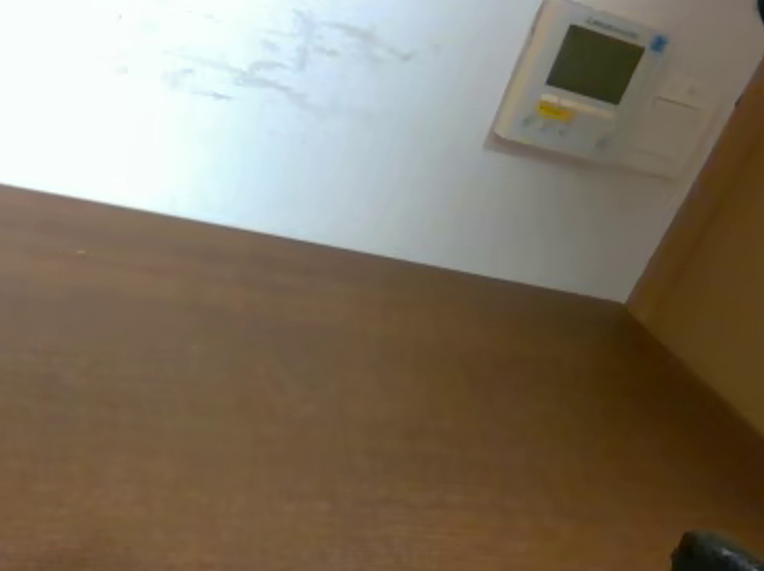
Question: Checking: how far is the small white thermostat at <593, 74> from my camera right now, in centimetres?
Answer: 62.7 centimetres.

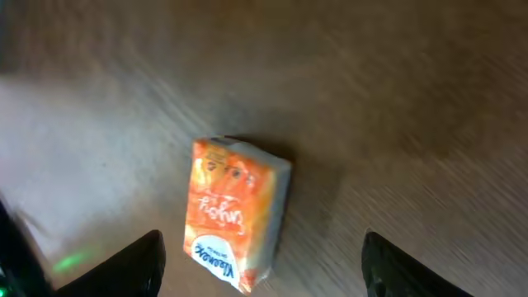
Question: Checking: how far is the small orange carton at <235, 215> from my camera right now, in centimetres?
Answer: 13.4 centimetres.

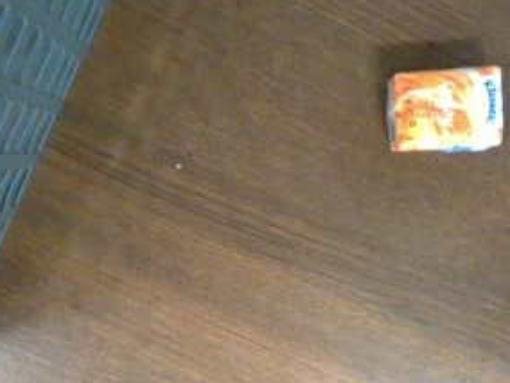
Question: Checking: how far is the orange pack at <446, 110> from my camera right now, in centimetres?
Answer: 39.5 centimetres.

